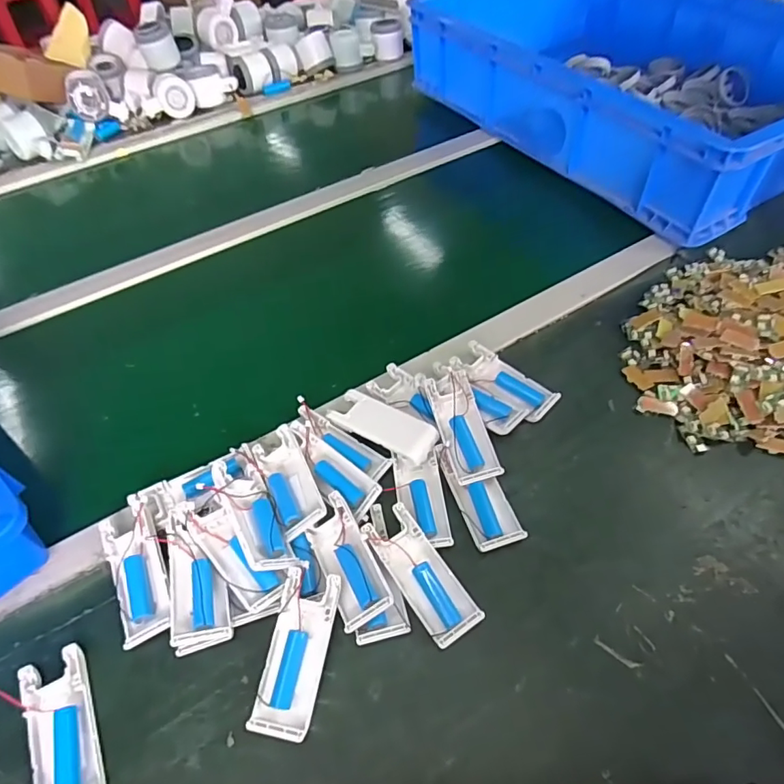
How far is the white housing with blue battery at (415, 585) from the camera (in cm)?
38.3
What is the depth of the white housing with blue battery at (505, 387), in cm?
49.2
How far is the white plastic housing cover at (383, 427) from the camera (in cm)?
46.4
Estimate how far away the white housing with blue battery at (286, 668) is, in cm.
35.4
